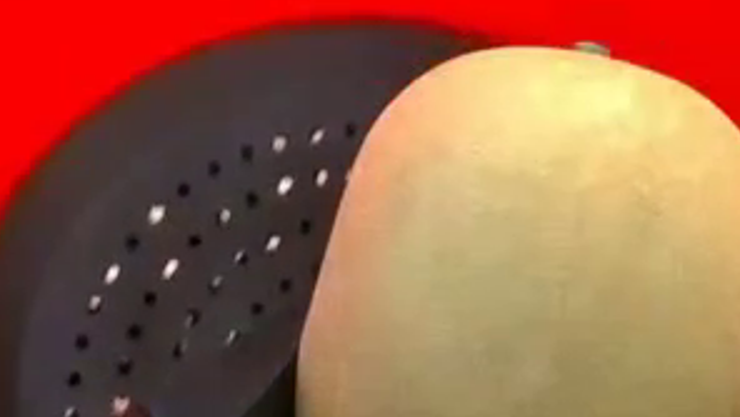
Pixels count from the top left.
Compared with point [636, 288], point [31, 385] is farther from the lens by 0.065 m.
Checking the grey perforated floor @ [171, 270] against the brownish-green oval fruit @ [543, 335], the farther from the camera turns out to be the grey perforated floor.
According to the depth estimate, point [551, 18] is 0.128 m from the camera.
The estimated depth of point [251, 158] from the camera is 0.146 m.
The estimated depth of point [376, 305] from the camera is 0.077 m.
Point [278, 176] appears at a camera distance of 0.146 m.
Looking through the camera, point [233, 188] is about 0.145 m away.
